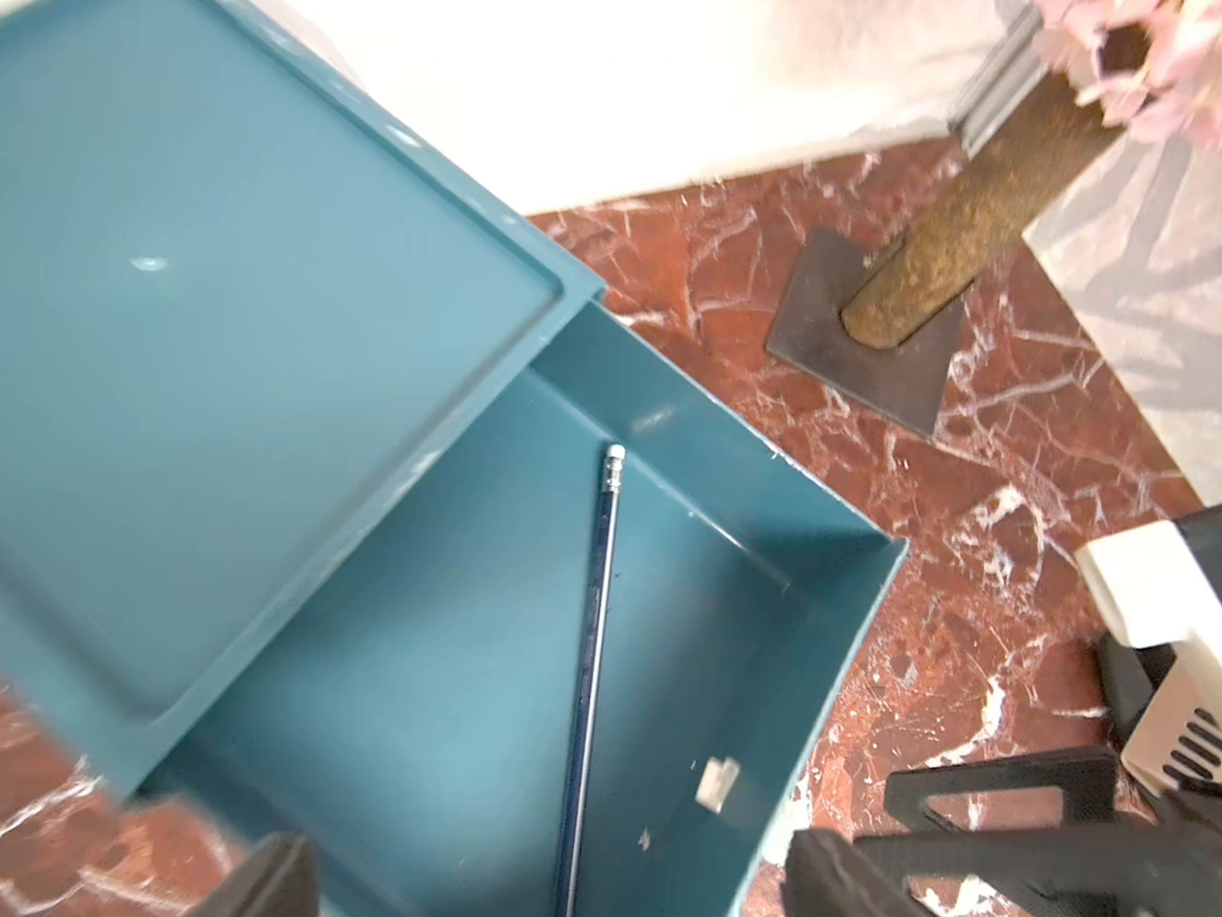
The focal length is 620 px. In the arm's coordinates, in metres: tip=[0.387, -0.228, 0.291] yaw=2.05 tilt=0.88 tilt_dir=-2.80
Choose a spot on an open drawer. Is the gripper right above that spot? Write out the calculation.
Open drawer: pixel (435, 729)
Going straight down, the gripper lands at: (486, 824)
Error right in the picture ≈ -0.020 m
Error up in the picture ≈ 0.028 m
Picture right, in the arm's axes = (cos(yaw), sin(yaw)) = (cos(2.05), sin(2.05)) = (-0.461, 0.887)
Picture up, in the arm's axes = (-sin(yaw), cos(yaw)) = (-0.887, -0.461)
Move = error right × picture right + error up × picture up = -0.020 × (-0.461, 0.887) + 0.028 × (-0.887, -0.461) = (-0.016, -0.031) m
Goal = tip + move = (0.387, -0.228) + (-0.016, -0.031) = (0.371, -0.259) m
Length of the move = √((-0.016)² + (-0.031)²) = 0.035 m
Lined up (within 0.02 m)? 0.035 ≥ 0.02, so no
